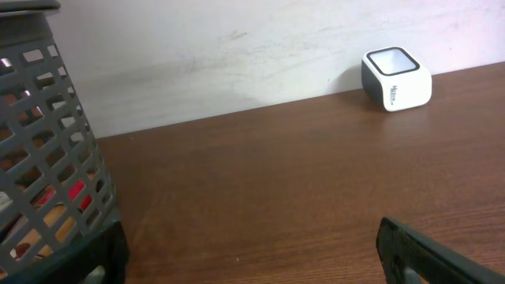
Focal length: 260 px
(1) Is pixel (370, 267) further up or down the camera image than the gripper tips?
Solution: down
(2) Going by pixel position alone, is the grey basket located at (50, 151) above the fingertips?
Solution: yes
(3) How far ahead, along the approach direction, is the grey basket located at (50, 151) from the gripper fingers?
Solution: 15.6 cm
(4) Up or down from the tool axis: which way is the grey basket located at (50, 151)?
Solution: down
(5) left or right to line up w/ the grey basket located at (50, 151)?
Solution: left
